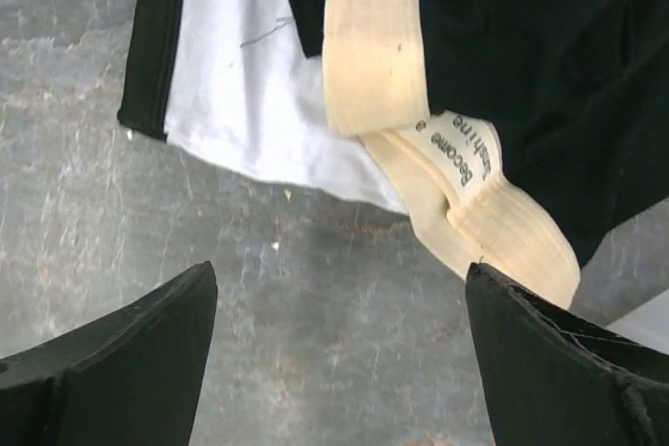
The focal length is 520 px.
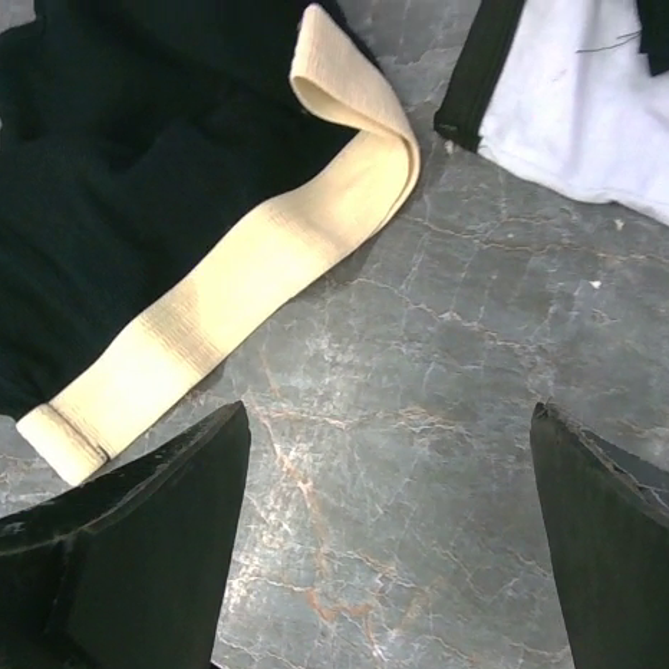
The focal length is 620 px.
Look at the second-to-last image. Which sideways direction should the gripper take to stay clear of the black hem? right
